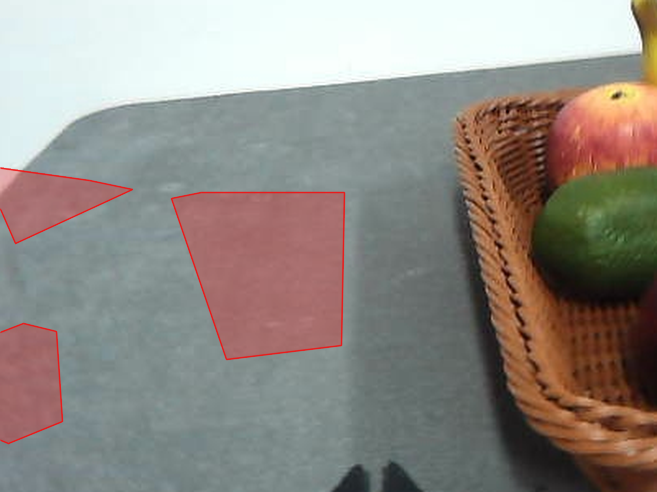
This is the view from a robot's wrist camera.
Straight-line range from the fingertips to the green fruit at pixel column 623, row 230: 23 centimeters.
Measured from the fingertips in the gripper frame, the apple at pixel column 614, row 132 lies 11 centimeters right, 2 centimeters up and 26 centimeters forward.
